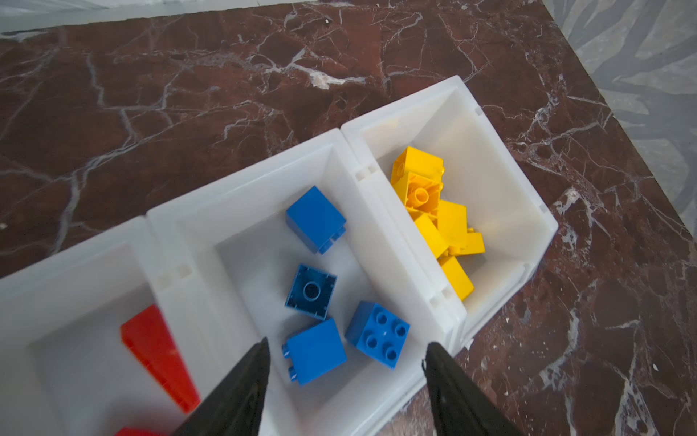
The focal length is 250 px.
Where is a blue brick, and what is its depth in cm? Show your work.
Pixel: (313, 348)
Edges: (292, 363), (341, 339)
Size in pixels = sqrt((341 - 292)**2 + (363 - 339)**2) = 55 px
Real size ~ 3.8 cm
Depth = focal length * real size / size in pixels = 250 * 3.8 / 55 = 17.3 cm
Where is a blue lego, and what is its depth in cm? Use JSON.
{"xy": [376, 332], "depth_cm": 17.5}
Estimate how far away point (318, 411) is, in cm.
18.8
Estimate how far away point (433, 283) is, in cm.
15.4
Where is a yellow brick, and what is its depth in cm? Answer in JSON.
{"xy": [458, 279], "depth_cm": 21.0}
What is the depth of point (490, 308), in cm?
20.6
